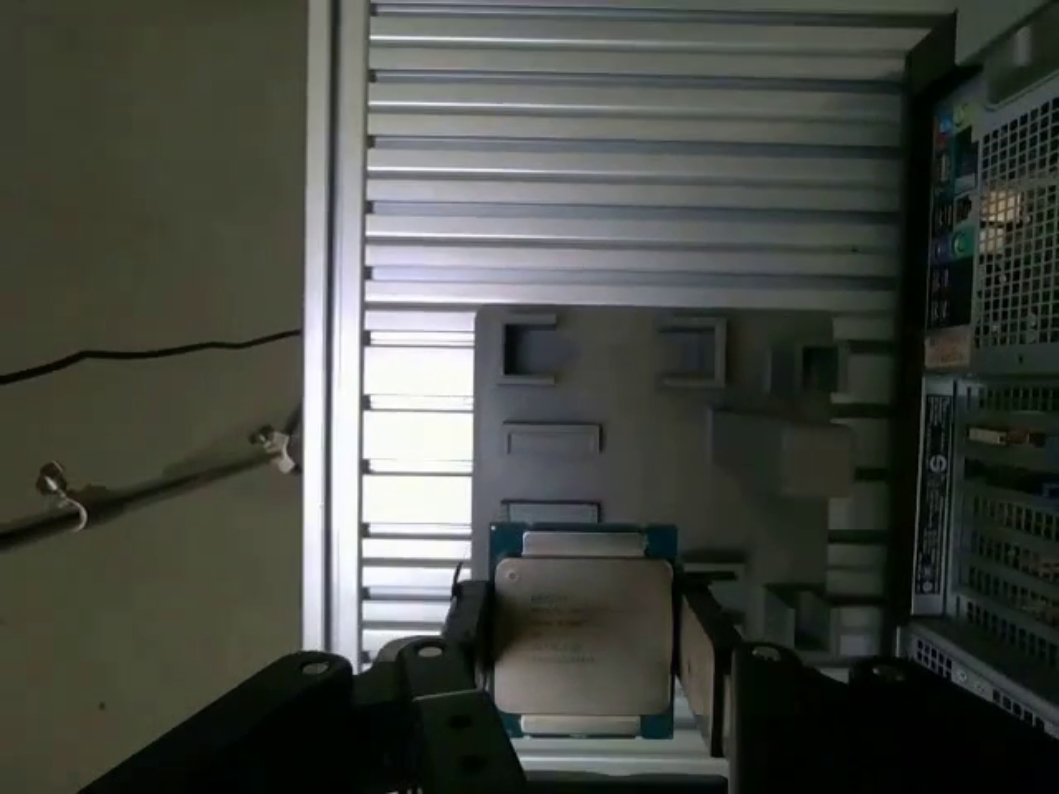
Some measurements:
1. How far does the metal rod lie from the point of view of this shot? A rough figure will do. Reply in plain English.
Close to 52cm.
